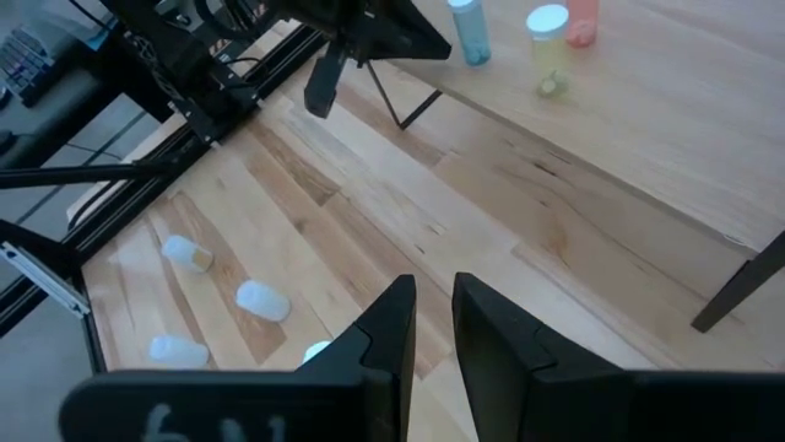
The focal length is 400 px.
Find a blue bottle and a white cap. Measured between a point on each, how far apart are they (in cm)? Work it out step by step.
Blue bottle: pixel (475, 55), depth: about 34.7 cm
White cap: pixel (543, 22), depth: about 26.3 cm
Offset across the image: about 3.3 cm
Depth offset = 34.7 - 26.3 = 8.4 cm
Distance = sqrt(offset across the image^2 + depth offset^2) = sqrt(3.3^2 + 8.4^2) = 9.0 cm
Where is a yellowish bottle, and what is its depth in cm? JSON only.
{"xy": [555, 55], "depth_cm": 28.3}
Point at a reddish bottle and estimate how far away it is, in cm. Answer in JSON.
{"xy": [577, 37], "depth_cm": 31.8}
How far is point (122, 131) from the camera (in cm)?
103.1
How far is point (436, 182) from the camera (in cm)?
49.2
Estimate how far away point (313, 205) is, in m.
0.549
